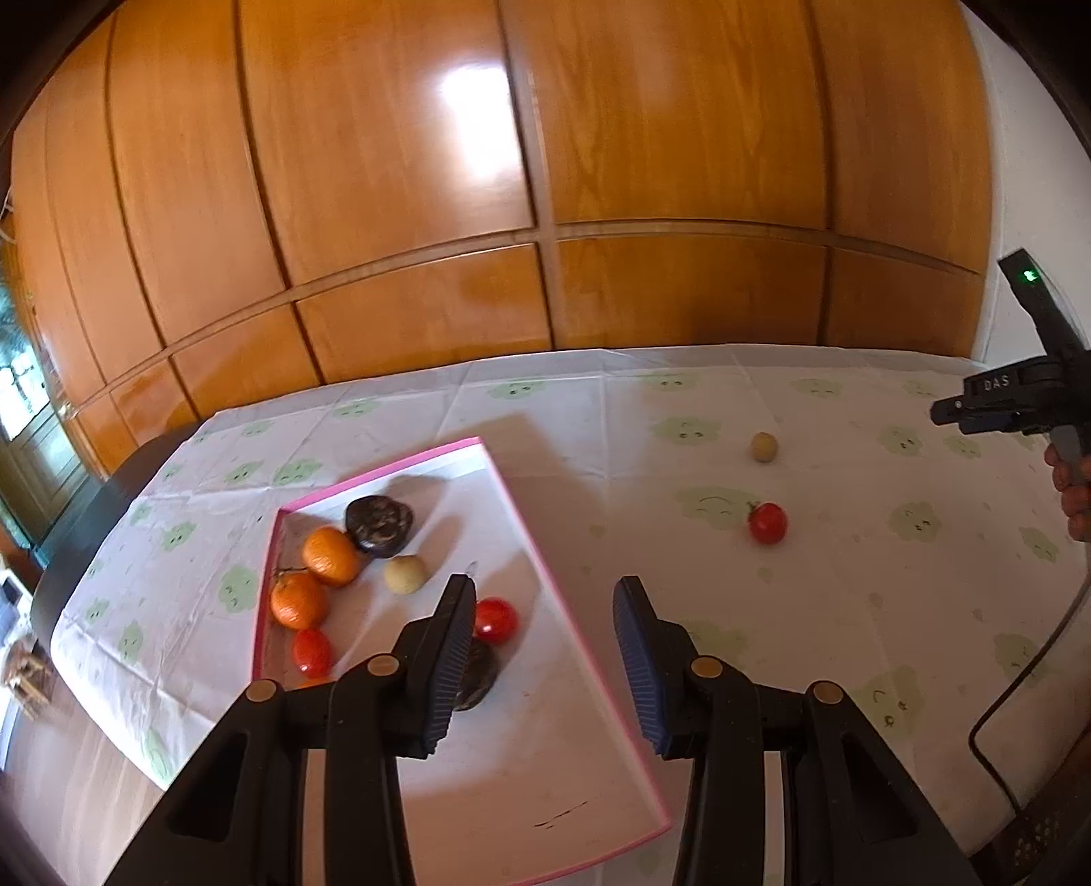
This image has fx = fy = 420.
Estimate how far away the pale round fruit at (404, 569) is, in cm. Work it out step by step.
Physical span ~ 2.6 cm
Opposite edges: (398, 554), (414, 593)
Apparent span = sqrt((414 - 398)**2 + (593 - 554)**2) = 42 px
Depth = focal length * physical span / apparent span = 420 * 2.6 / 42 = 26.0 cm
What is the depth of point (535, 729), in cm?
18.1
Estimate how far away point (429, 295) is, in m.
0.51
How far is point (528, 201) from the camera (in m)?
0.43
